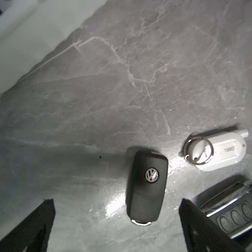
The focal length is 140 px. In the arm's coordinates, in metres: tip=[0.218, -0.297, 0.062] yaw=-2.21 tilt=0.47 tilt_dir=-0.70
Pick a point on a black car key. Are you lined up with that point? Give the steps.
Black car key: at (146, 185)
Where the gripper would land: (118, 178)
Offset right in the picture ≈ 0.026 m
Offset up in the picture ≈ -0.001 m
Picture right, in the arm's axes = (cos(yaw), sin(yaw)) = (cos(-2.21), sin(-2.21)) = (-0.597, -0.803)
Picture up, in the arm's axes = (-sin(yaw), cos(yaw)) = (0.803, -0.597)
Move = offset right × picture right + offset up × picture up = 0.026 × (-0.597, -0.803) + (-0.001) × (0.803, -0.597) = (-0.016, -0.020) m
Goal = tip + move = (0.218, -0.297) + (-0.016, -0.020) = (0.202, -0.317) m
Length of the move = √((-0.016)² + (-0.020)²) = 0.026 m
Lined up (within 0.02 m)? 0.026 ≥ 0.02, so no
